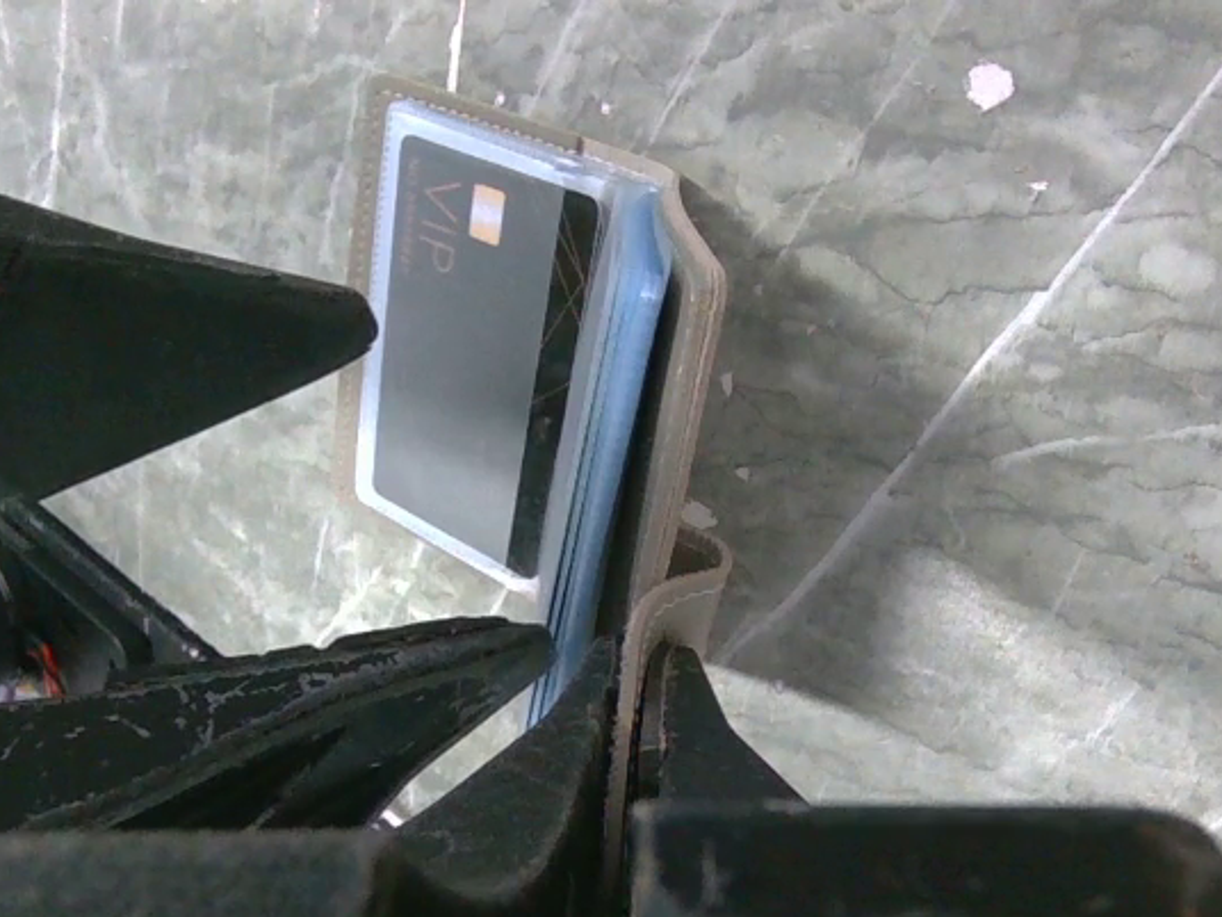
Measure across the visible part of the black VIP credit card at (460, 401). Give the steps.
True span ≈ 8.4 cm
Endpoints: (438, 528), (503, 169)
Apparent span = √((503 − 438)² + (528 − 169)²) = 365 px
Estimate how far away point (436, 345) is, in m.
0.220
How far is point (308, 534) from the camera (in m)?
0.291
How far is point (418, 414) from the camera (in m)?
0.229
